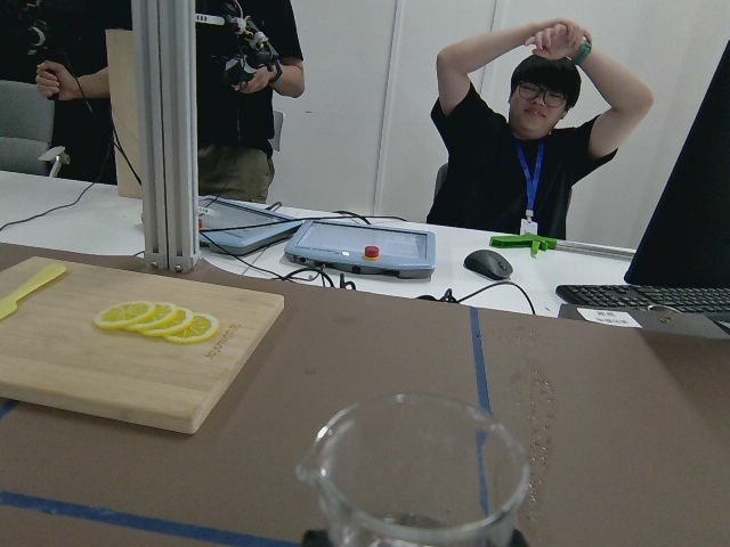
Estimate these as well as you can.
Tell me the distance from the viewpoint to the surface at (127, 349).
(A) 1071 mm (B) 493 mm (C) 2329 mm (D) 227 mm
B

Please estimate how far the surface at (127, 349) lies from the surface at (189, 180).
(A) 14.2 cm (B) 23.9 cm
B

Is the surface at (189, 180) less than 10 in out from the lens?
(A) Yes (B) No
B

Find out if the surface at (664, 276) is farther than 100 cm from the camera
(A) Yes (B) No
B

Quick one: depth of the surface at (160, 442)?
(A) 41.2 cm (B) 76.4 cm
A

